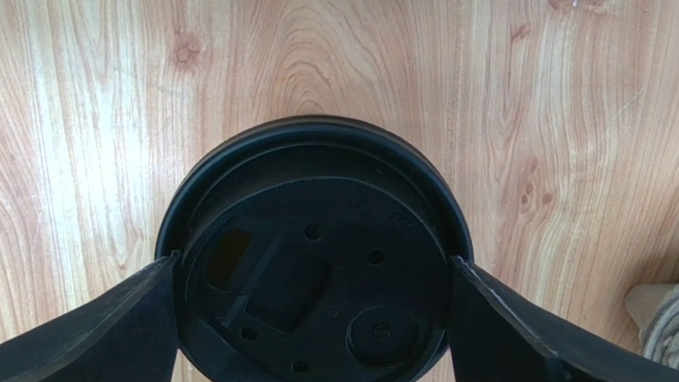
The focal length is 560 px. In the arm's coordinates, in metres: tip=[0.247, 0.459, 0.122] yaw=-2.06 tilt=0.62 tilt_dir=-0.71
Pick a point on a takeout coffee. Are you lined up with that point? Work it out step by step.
Takeout coffee: at (311, 219)
Spot straight below the gripper: (309, 267)
Gap right in the picture ~ 0.000 m
Gap up in the picture ~ 0.016 m
Picture right, in the arm's axes = (cos(yaw), sin(yaw)) = (cos(-2.06), sin(-2.06)) = (-0.470, -0.883)
Picture up, in the arm's axes = (-sin(yaw), cos(yaw)) = (0.883, -0.470)
Move = gap right * picture right + gap up * picture up = 0.000 * (-0.470, -0.883) + 0.016 * (0.883, -0.470) = (0.014, -0.008) m
Target = tip + move = (0.247, 0.459) + (0.014, -0.008) = (0.261, 0.451) m
Length of the move = sqrt(0.014**2 + (-0.008)**2) = 0.016 m
Lined up (within 0.02 m)? 0.016 < 0.02, so yes
